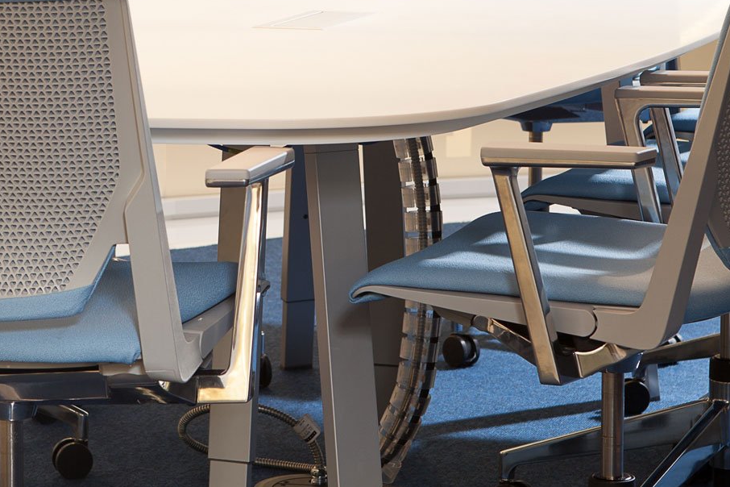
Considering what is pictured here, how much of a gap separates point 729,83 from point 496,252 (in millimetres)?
511

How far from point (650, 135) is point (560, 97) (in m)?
0.59

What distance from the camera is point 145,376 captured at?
7.31 feet

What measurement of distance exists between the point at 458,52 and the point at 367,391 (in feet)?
2.14

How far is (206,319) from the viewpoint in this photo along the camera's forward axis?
2.35 metres

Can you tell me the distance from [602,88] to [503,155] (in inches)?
36.3

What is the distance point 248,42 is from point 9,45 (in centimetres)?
112

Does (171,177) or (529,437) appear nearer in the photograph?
(529,437)

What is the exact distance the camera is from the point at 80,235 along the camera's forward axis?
2.14m

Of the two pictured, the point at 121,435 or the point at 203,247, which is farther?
the point at 203,247

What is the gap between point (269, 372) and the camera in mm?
4116

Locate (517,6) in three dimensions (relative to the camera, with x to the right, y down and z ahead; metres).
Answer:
(0.31, -0.48, 3.66)

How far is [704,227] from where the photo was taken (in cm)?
244

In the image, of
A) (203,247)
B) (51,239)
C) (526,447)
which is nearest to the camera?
(51,239)

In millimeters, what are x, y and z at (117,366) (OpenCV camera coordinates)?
(-305, 152, 2227)

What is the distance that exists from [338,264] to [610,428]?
0.47 m

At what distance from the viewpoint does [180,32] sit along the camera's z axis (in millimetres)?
3230

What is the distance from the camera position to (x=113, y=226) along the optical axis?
7.00ft

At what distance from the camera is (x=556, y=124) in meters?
5.91

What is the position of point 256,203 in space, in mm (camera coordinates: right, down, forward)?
(-144, -53, 2397)

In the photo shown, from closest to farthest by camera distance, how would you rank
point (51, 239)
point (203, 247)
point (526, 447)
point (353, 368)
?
point (51, 239) < point (353, 368) < point (526, 447) < point (203, 247)

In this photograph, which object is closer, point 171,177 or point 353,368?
point 353,368

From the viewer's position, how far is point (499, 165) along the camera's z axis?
8.02ft
